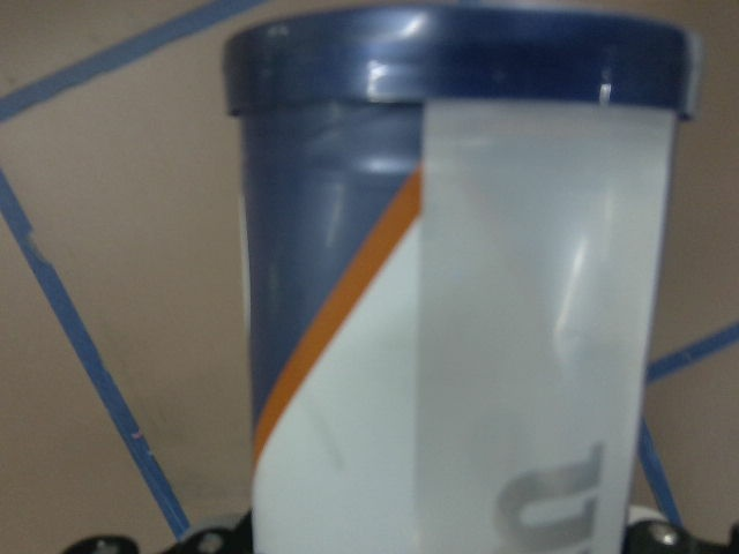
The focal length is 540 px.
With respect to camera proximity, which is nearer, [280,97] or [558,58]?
[558,58]

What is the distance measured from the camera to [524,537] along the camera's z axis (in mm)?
146

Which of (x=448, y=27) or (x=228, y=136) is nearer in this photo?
(x=448, y=27)

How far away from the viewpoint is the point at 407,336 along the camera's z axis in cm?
13.9

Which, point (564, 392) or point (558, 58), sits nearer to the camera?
point (558, 58)

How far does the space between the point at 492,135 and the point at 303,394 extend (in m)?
0.09

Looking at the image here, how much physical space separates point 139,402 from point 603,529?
0.741 feet

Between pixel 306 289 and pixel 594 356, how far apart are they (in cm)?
10.3

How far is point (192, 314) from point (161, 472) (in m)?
0.08

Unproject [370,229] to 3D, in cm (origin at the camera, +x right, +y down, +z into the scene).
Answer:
(0.0, -1.3, 13.9)

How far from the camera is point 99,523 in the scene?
272mm

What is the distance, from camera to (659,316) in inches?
10.92

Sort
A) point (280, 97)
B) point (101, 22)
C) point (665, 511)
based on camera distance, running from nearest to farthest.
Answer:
point (280, 97) → point (101, 22) → point (665, 511)

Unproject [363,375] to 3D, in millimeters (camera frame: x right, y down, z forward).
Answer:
(-2, 26, 143)

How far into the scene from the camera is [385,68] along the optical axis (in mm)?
130

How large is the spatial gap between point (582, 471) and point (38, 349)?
0.813 feet

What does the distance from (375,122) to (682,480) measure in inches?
10.74

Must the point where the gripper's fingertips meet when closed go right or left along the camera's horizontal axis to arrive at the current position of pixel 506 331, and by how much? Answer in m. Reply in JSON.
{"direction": "right", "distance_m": 0.023}

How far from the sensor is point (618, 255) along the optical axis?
19.7 centimetres

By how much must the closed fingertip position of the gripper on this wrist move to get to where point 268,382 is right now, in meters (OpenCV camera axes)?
(-0.043, -0.026, 0.003)

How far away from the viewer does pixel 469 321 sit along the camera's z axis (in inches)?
5.39

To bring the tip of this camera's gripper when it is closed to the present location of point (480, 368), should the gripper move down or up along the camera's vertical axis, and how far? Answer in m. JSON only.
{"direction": "up", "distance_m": 0.034}

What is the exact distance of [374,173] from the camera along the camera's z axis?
5.36 inches

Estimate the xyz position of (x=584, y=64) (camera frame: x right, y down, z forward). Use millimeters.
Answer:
(51, -52, 129)

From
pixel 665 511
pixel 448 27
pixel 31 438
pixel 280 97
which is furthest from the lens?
pixel 665 511

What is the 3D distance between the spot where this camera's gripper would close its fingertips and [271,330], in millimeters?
60

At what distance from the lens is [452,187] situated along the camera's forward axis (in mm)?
130
